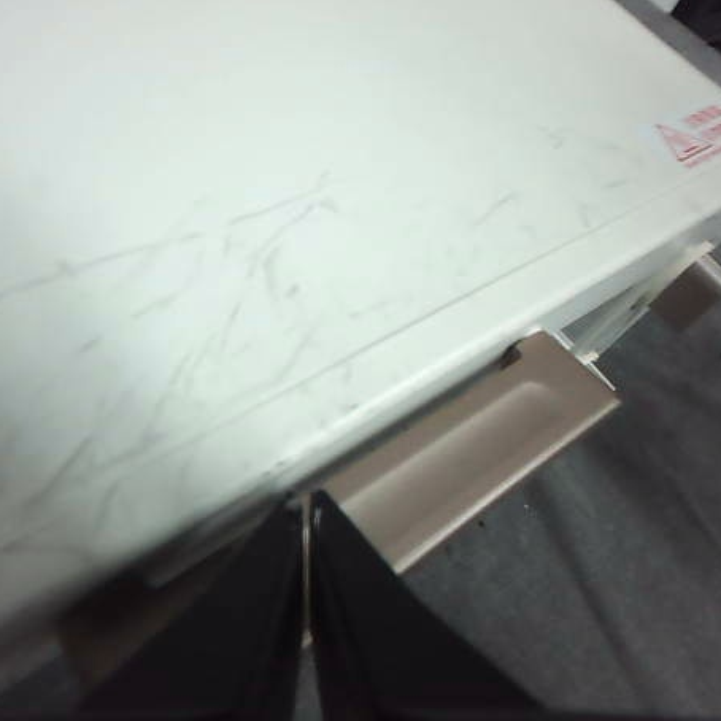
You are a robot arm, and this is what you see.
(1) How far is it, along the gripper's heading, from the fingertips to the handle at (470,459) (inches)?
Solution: 1.4 in.
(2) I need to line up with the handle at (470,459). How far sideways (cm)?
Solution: Right by 3.5 cm.
